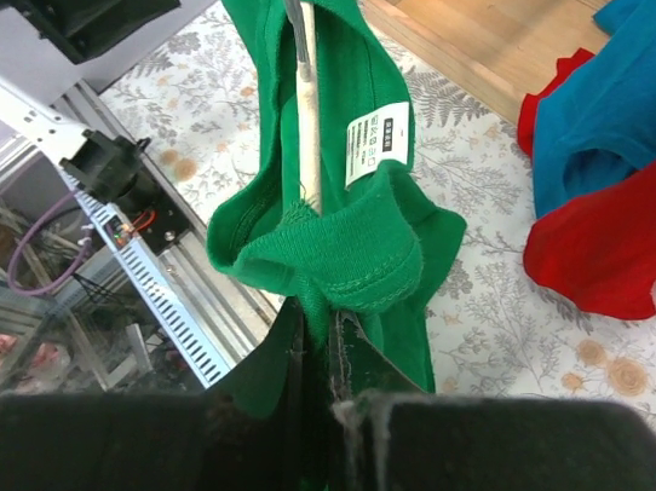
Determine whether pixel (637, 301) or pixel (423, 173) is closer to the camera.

pixel (637, 301)

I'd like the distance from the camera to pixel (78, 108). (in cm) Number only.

82.1

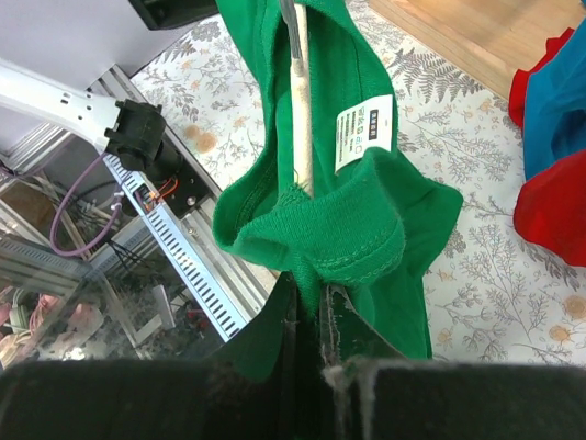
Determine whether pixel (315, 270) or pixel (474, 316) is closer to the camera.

pixel (315, 270)

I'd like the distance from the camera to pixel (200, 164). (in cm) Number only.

73.8

